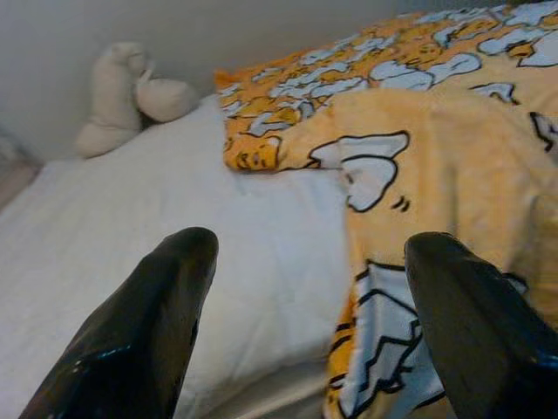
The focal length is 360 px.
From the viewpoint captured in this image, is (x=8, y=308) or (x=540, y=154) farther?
(x=8, y=308)

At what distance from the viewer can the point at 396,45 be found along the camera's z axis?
94.6cm

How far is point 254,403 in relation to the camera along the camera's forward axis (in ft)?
1.279

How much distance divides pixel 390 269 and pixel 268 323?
14.3 centimetres

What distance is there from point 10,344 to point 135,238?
0.715 feet

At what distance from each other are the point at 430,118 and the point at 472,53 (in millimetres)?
367

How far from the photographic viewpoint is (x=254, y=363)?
14.92 inches

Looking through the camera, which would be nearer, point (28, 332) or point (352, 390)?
point (352, 390)

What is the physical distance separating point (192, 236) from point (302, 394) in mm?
351

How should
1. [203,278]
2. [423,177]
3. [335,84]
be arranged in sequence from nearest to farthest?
[203,278] → [423,177] → [335,84]

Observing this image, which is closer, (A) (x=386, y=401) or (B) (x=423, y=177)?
(A) (x=386, y=401)

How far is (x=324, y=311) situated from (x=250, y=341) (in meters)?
0.087

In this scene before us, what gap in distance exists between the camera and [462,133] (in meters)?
0.399

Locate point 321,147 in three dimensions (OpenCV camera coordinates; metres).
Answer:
(0.060, -0.098, 0.553)

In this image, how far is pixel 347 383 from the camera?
33.2cm

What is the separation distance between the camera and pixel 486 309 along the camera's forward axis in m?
0.064

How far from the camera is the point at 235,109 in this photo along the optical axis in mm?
1010

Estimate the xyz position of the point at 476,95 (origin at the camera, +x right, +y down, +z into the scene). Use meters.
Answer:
(0.239, -0.143, 0.435)

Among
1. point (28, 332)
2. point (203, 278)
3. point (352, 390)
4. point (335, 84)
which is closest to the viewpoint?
point (203, 278)

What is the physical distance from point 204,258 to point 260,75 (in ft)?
4.148

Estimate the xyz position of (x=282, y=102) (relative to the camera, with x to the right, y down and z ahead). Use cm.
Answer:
(-0.2, -27.0, 88.0)

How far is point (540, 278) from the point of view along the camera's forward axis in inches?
14.13

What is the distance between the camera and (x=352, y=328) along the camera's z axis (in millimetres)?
352
